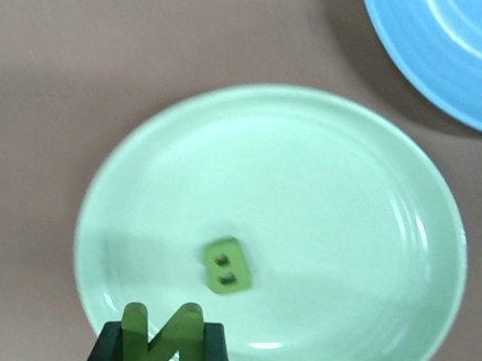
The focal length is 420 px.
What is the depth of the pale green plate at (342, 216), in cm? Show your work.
Real span ≈ 19.0 cm
Edges: (97, 174), (462, 295)
Span in the image = √((462 - 97)² + (295 - 174)²) = 385 px
Depth = focal length · real span / span in the image = 420 · 19.0 / 385 = 20.7 cm
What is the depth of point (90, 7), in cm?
20.7
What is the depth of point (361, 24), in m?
0.20
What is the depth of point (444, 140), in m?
0.21
